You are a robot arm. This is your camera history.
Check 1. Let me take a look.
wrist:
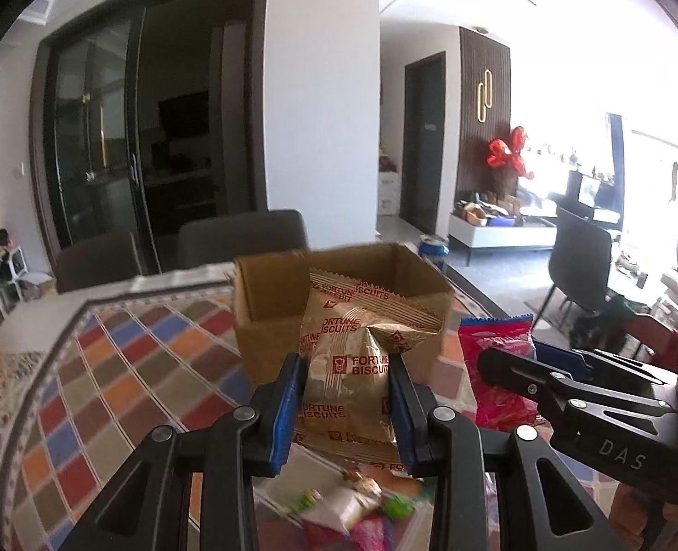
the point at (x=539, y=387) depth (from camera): 0.10 m
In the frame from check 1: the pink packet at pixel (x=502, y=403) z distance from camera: 0.12 m
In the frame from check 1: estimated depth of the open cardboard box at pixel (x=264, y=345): 0.24 m
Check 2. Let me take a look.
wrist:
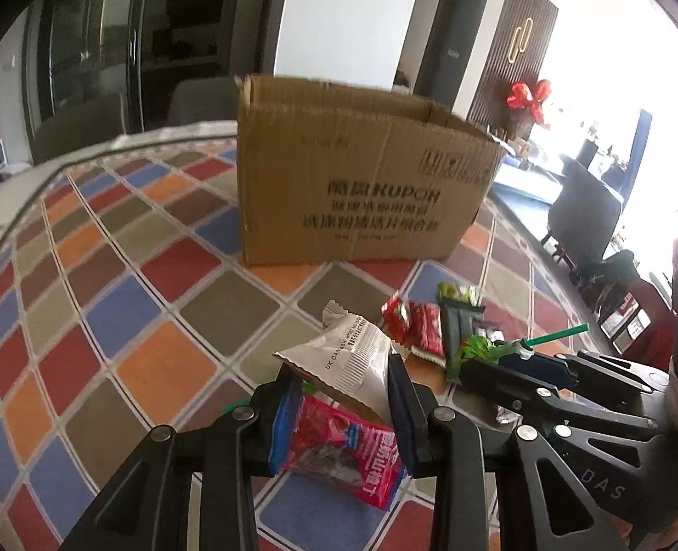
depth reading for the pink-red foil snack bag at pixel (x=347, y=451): 0.15 m
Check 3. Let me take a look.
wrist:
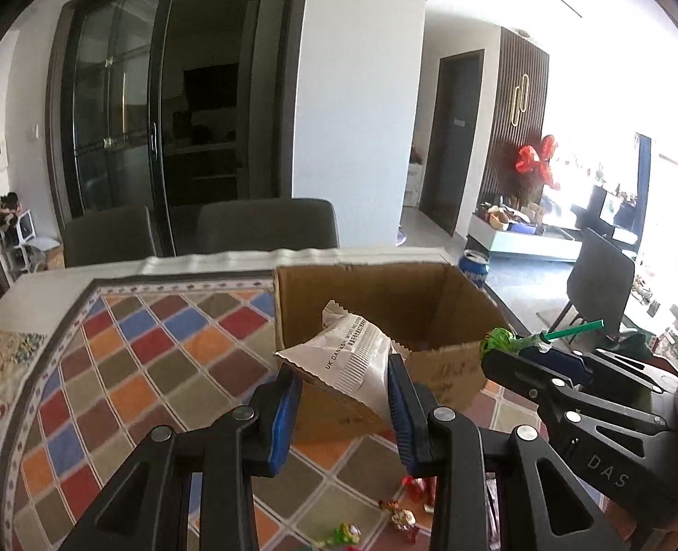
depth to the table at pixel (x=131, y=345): 0.37 m
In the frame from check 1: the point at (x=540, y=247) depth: 2.51 m
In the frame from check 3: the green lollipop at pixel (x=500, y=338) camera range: 0.14 m
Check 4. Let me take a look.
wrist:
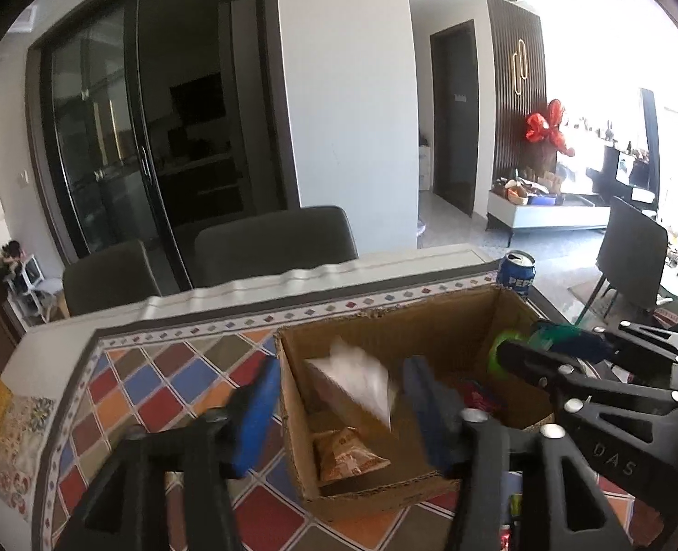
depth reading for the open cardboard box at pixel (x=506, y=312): 0.25 m
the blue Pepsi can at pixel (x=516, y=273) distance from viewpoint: 0.36 m
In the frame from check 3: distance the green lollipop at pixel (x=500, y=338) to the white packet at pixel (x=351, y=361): 0.10 m
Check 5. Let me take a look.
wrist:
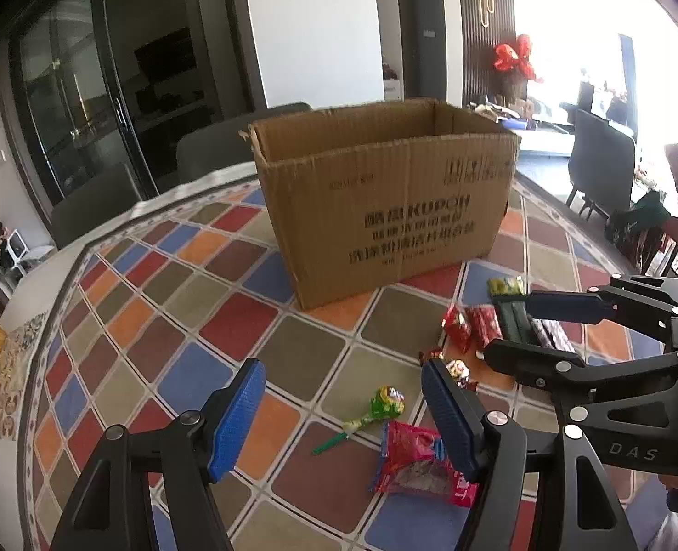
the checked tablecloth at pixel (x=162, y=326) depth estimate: 0.28 m
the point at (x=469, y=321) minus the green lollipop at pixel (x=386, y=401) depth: 0.05 m
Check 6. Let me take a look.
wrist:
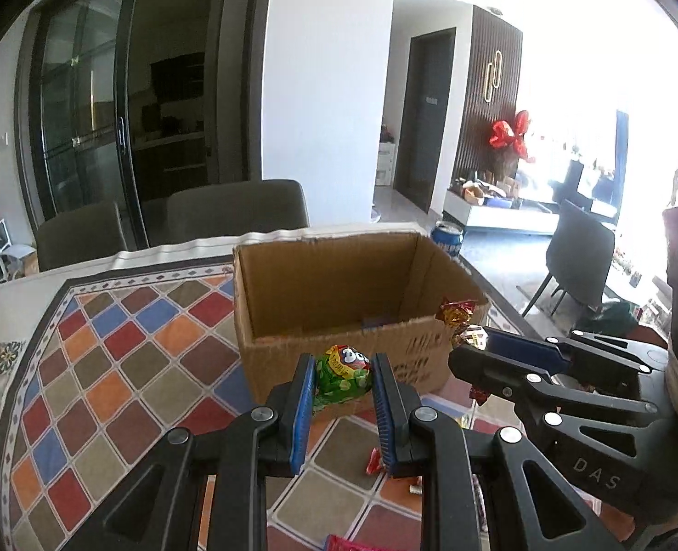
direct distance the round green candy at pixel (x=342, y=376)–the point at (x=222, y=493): 0.07 m
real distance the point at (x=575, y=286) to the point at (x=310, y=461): 1.48 m
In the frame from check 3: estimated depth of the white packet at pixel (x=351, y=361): 0.10 m
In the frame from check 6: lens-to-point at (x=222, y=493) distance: 0.05 m
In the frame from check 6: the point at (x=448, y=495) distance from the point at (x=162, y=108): 3.72 m
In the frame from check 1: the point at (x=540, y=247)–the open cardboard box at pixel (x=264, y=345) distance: 3.23 m
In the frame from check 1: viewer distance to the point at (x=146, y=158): 2.69 m
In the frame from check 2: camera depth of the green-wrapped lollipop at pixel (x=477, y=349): 0.14 m
